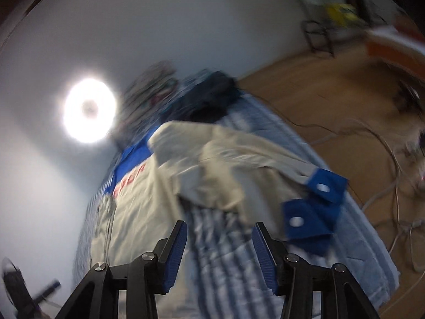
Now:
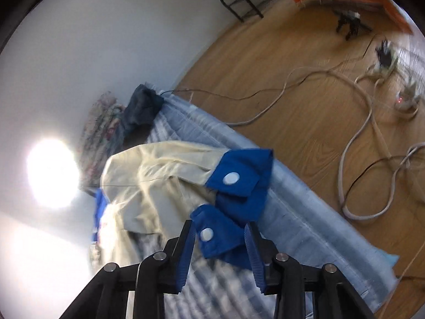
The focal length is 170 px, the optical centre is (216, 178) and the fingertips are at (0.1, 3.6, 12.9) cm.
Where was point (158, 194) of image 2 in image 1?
[243, 176]
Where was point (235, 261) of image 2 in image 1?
[310, 247]
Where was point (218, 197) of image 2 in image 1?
[310, 197]
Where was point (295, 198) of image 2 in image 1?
[357, 215]
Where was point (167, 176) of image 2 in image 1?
[259, 165]
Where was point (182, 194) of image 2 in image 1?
[278, 184]
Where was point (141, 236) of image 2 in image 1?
[194, 207]
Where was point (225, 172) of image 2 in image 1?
[318, 181]
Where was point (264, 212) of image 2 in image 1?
[338, 217]
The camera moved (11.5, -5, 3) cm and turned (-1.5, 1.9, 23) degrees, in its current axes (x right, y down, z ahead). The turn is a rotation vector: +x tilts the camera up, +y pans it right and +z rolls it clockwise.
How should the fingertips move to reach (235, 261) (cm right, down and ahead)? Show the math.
Match in image 1: (310, 247)
Lens distortion: too large to triangulate
Depth by eye ≈ 14.3 cm
Right of the camera ≈ 1.8 cm
Down from the camera ≈ 7.7 cm
Offset = (right, down, depth) - fingertips = (1.8, 7.7, 14.3) - (0.1, 3.6, 12.9) = (1.7, 4.1, 1.4) cm
Between the fingers? no
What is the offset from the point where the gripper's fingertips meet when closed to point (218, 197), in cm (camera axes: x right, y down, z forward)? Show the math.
Match in image 1: (310, 197)
Lens distortion: too large to triangulate
Depth by eye ≈ 16.9 cm
Right of the camera = (x - centre x) · depth / focal length = (218 - 216) · 16.9 / 170 = 0.2 cm
Down from the camera = (y - centre y) · depth / focal length = (197 - 178) · 16.9 / 170 = 1.9 cm
Offset = (right, down, depth) - fingertips = (0.2, 1.9, 16.9) - (0.1, 3.6, 12.9) = (0.1, -1.7, 4.0) cm
Between the fingers? no
